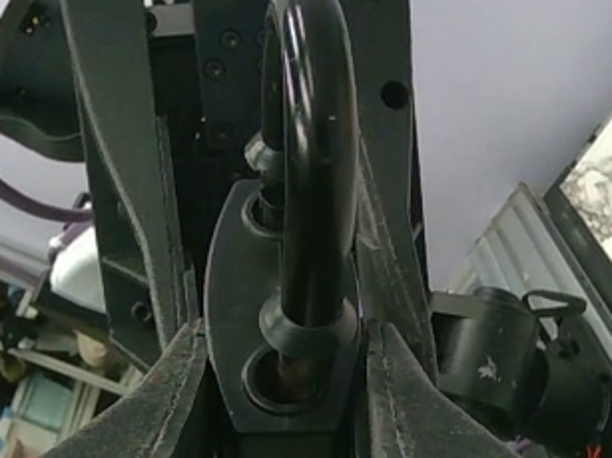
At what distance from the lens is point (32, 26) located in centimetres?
28.7

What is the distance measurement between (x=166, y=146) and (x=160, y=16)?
1.94 inches

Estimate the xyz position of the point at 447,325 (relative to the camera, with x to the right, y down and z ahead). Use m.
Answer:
(0.091, 0.062, 0.498)

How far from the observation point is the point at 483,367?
0.48m

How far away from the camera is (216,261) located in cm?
13.3

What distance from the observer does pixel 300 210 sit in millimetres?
103

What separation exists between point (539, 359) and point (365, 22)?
0.36m

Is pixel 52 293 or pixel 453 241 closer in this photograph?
pixel 52 293

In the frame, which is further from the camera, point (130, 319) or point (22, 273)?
point (22, 273)

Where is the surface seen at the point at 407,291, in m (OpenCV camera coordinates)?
(0.022, 0.013, 0.166)

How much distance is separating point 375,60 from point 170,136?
0.06 m

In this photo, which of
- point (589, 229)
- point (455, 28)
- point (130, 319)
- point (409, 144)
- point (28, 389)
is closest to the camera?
point (409, 144)

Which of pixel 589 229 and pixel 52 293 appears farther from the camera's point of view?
pixel 589 229

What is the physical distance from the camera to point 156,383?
0.11 m

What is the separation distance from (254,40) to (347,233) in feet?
0.41

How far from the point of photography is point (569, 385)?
521mm

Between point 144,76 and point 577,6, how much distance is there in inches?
23.18

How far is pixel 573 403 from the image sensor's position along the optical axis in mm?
520

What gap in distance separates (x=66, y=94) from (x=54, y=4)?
0.03 metres

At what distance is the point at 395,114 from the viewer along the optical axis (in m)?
0.20

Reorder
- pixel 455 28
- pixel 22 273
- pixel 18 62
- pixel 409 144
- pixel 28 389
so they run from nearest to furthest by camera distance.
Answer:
pixel 409 144 → pixel 18 62 → pixel 455 28 → pixel 22 273 → pixel 28 389

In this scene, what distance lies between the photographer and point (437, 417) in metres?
0.10

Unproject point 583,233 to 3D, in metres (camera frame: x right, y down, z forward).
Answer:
(0.237, 0.004, 0.658)
